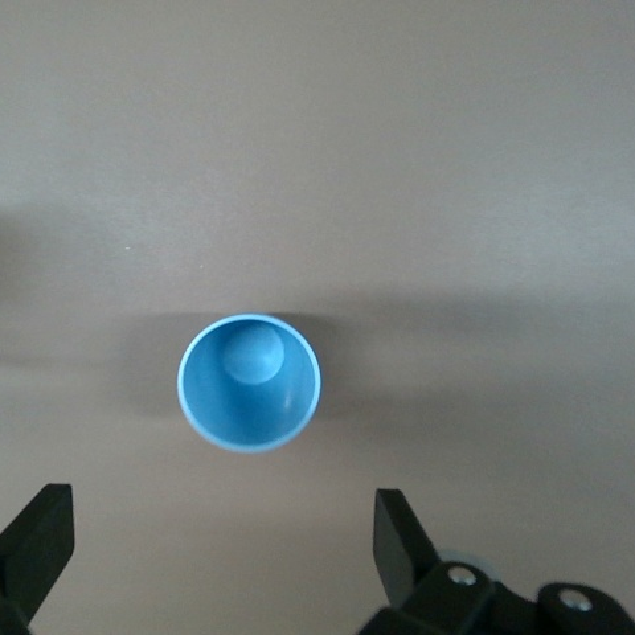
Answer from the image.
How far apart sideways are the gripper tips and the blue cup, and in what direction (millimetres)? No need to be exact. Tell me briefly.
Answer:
Best guess: 3 mm to the right.
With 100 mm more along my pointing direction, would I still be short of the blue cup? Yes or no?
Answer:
yes
